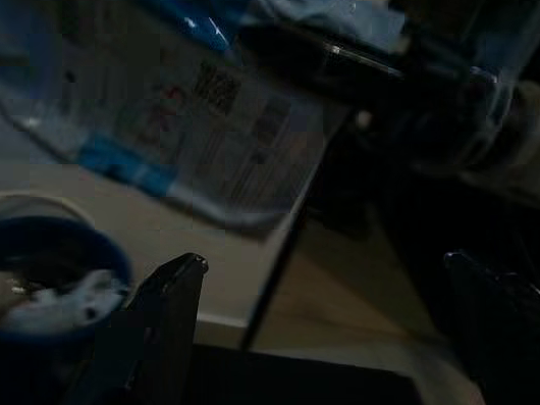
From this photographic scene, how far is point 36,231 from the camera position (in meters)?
0.863

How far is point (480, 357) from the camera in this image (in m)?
0.085

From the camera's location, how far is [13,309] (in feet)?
2.588

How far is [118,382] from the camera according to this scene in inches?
2.61

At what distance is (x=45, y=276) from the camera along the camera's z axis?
844 millimetres

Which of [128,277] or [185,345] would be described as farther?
[128,277]

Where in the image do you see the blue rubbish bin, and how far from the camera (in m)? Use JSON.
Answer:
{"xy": [31, 250], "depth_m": 0.864}

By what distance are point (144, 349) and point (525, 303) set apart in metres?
0.072

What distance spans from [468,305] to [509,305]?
0.048 feet

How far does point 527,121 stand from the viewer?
7.55 inches

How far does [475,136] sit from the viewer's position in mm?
189

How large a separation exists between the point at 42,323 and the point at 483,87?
82.6cm

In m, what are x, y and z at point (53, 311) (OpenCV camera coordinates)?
(-0.400, 0.202, 0.788)

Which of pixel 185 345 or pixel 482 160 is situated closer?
pixel 185 345

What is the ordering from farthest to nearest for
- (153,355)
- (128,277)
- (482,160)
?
(128,277) → (482,160) → (153,355)

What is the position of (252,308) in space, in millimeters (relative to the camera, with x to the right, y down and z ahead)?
(-40, 245, 967)

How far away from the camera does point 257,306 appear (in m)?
0.959

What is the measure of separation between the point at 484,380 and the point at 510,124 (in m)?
0.150
